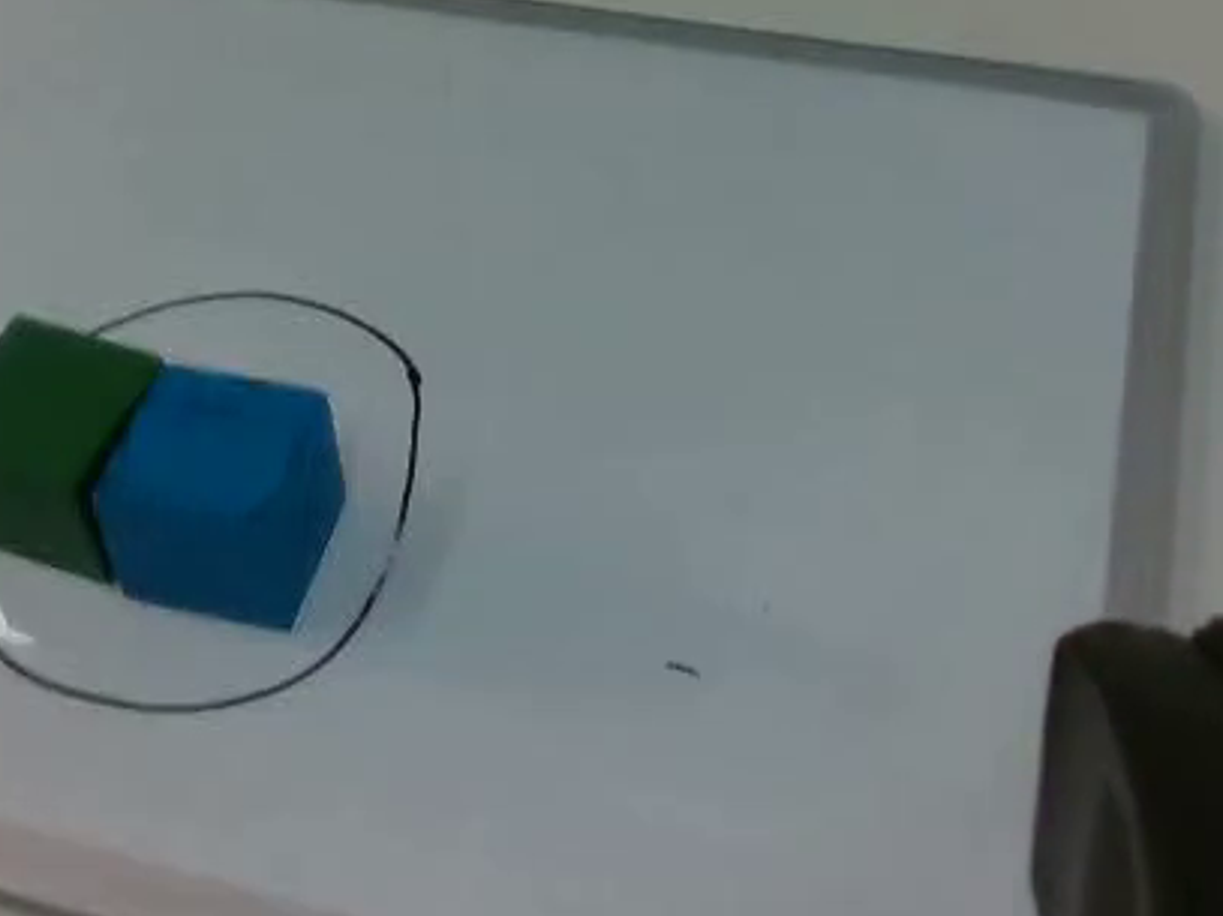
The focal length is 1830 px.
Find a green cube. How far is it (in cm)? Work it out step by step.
Location: (19, 442)
Edge pixels: (2, 549), (67, 330)
Span in the image = √((67 - 2)² + (549 - 330)²) = 228 px
True span ≈ 6.5 cm
Distance from the camera = focal length × true span / span in the image = 1830 × 6.5 / 228 = 52.2 cm
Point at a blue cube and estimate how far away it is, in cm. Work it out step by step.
Location: (220, 488)
Edge pixels: (194, 612), (243, 376)
Span in the image = √((243 - 194)² + (612 - 376)²) = 241 px
True span ≈ 6.7 cm
Distance from the camera = focal length × true span / span in the image = 1830 × 6.7 / 241 = 50.9 cm
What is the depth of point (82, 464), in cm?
49.3
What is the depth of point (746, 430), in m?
0.554
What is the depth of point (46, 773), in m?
0.482
